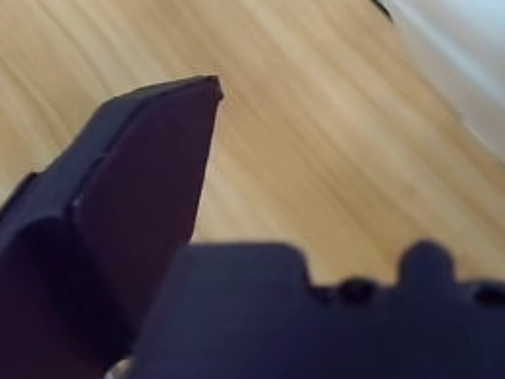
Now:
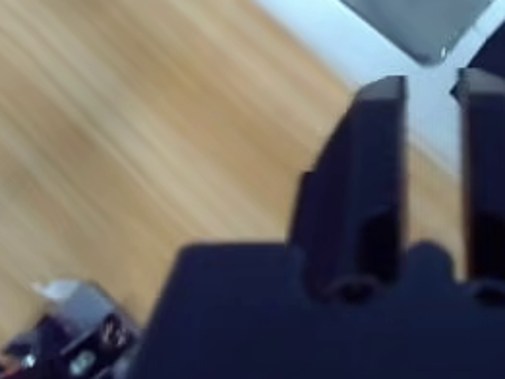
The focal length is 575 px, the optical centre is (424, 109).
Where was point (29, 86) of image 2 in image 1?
[80, 92]
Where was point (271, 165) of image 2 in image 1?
[345, 212]
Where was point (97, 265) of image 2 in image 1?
hidden
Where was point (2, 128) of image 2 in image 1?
[39, 137]
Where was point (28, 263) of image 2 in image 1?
hidden
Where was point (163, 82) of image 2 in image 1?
[230, 101]
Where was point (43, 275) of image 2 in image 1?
hidden
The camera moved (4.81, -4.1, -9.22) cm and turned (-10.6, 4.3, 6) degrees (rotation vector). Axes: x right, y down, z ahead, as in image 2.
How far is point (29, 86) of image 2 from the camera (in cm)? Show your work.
In image 1: (80, 92)
Lens distortion: small
Corrected for the turn = (80, 92) rotated by (10.6, -4.3, -6) degrees = (6, 22)
Disparity in y = 22 − 86 = -64 px
Pixels from centre = 22 − 109 = -87 px
Depth = (focal length × move down − pixels from centre × move ahead) / disparity = (575 × (-4.1) − (-87) × (-9.22)) / (-64) = (-2357.5 − 802.14) / (-64) = -3159.64 / (-64) = 49.4 cm
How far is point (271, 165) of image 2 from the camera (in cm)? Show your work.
In image 1: (345, 212)
Lens distortion: small
Corrected for the turn = (345, 212) rotated by (10.6, -4.3, -6) degrees = (308, 115)
Disparity in y = 115 − 165 = -50 px
Pixels from centre = 115 − 109 = 6 px
Depth = (focal length × move down − pixels from centre × move ahead) / disparity = (575 × (-4.1) − 6 × (-9.22)) / (-50) = (-2357.5 − (-55.32)) / (-50) = -2302.18 / (-50) = 46.0 cm
